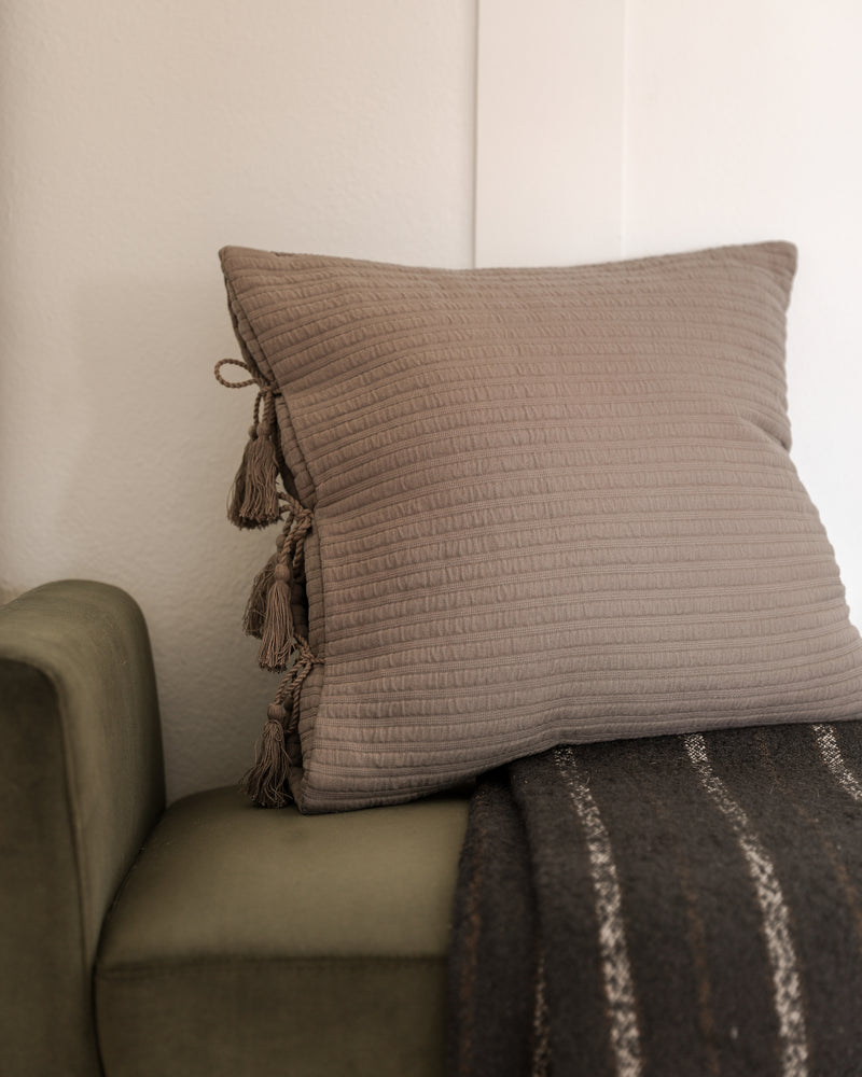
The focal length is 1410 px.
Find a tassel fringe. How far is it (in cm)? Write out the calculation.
Pixel: (277, 733)
Endpoints: (262, 807), (305, 639)
Size in the image = √((305 − 262)² + (807 − 639)²) = 173 px
Actual size ≈ 13.3 cm
Distance = focal length × actual size / size in the image = 1410 × 13.3 / 173 = 108.4 cm
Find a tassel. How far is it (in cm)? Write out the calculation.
Pixel: (260, 481)
Endpoints: (259, 527), (263, 422)
Size in the image = √((263 − 259)² + (527 − 422)²) = 105 px
Actual size ≈ 8.4 cm
Distance = focal length × actual size / size in the image = 1410 × 8.4 / 105 = 112.8 cm
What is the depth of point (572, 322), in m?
1.141
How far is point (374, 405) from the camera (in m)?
1.080
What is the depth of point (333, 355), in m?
1.098
